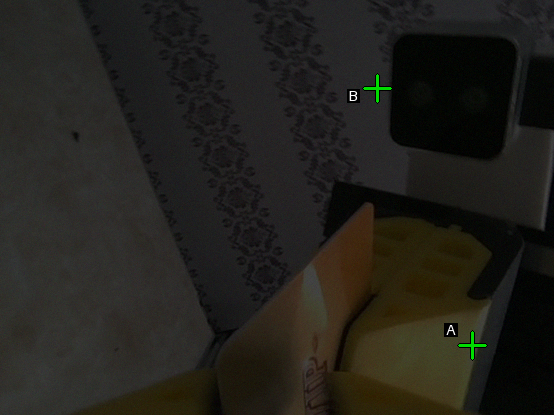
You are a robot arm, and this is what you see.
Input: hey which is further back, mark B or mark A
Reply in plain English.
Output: That would be mark B.
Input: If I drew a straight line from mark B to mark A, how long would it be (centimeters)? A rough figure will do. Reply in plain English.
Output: Approximately 52 centimetres.
